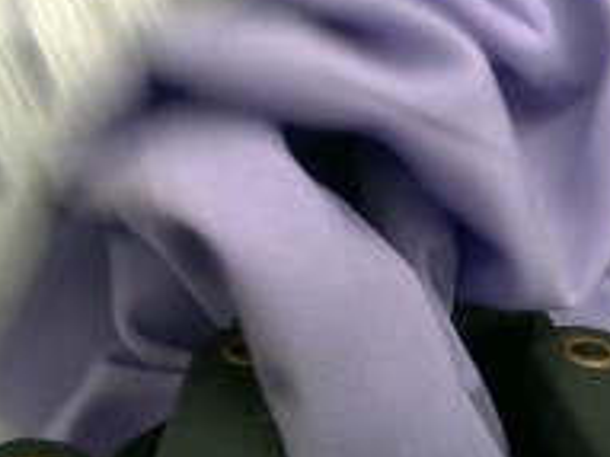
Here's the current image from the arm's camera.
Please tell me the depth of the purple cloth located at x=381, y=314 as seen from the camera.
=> roughly 6.6 cm
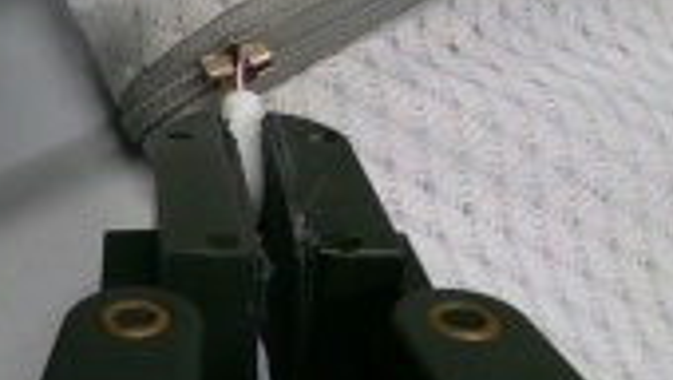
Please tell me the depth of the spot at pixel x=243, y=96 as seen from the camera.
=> roughly 10.3 cm
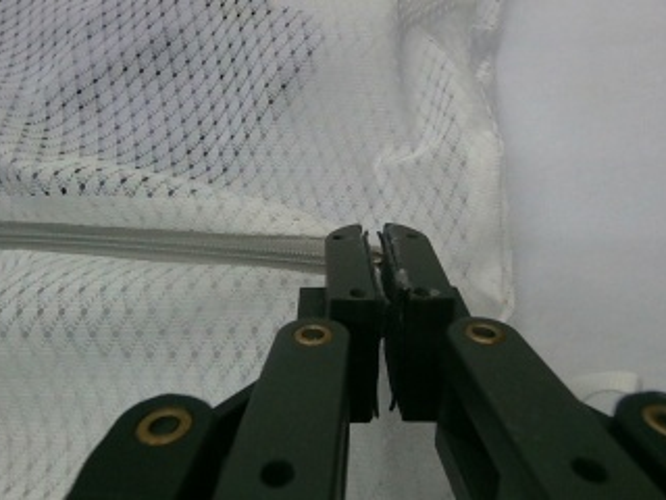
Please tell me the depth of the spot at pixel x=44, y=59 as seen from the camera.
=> roughly 19.6 cm
